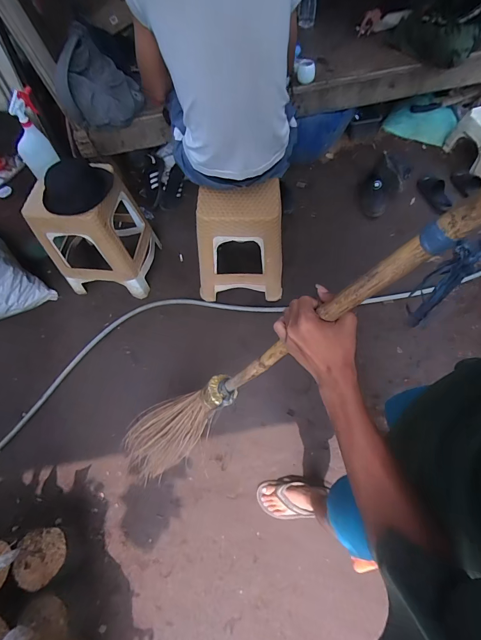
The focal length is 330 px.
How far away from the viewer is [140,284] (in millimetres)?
1459

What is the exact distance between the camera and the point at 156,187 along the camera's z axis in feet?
5.667

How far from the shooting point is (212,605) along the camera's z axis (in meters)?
1.012

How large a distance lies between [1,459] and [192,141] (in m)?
1.304

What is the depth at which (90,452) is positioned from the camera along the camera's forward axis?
1227 millimetres

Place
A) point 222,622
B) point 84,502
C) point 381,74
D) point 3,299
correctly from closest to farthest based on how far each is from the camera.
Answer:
point 222,622 < point 84,502 < point 3,299 < point 381,74

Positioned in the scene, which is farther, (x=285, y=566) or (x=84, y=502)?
(x=84, y=502)

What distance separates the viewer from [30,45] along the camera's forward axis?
1.286 metres

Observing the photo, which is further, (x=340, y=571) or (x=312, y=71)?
(x=312, y=71)

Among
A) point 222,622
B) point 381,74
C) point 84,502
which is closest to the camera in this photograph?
point 222,622

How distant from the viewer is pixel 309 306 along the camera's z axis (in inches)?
15.36

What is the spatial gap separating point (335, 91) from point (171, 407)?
5.313 ft

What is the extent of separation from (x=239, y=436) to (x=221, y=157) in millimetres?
945

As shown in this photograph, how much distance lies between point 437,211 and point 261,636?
6.253 ft

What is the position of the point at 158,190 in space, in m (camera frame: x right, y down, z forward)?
(-0.439, -0.693, 1.743)

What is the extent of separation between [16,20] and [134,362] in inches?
53.83

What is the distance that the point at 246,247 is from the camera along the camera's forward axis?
1.173 m

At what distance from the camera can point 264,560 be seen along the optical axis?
1048 millimetres

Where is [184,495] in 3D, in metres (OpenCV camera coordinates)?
(-0.196, 0.620, 1.150)

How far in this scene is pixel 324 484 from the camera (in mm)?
1156

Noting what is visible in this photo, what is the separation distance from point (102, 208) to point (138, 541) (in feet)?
3.808

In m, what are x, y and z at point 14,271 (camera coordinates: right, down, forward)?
(-0.948, -0.204, 1.371)

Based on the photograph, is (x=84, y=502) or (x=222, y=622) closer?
(x=222, y=622)
